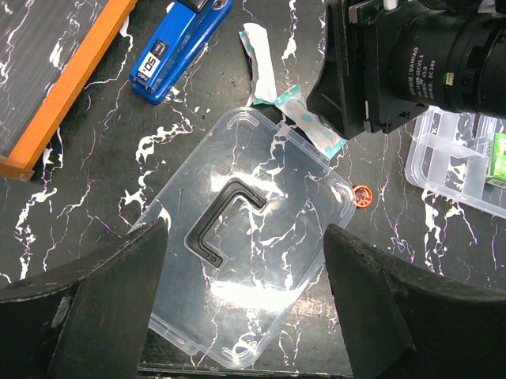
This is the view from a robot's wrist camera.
The green packet lies roughly 14 in from the fingertips.
The blue stapler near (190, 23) lies roughly 9 in from the fingertips.
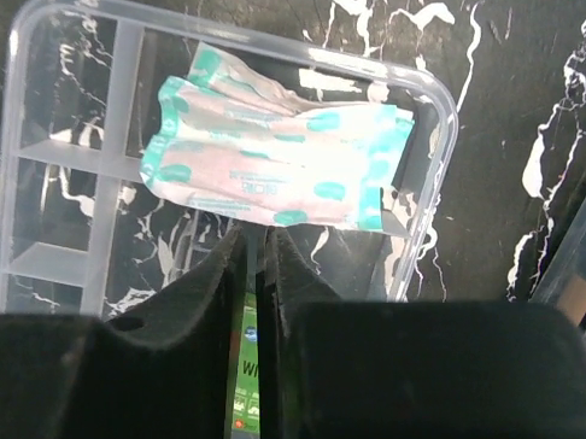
The green packet lies roughly 3 in from the fingertips.
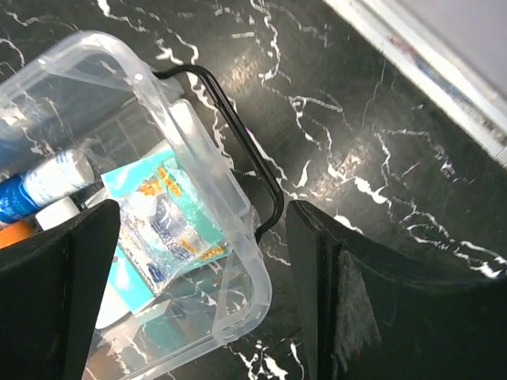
The dark handle lies roughly 6 in from the fingertips.
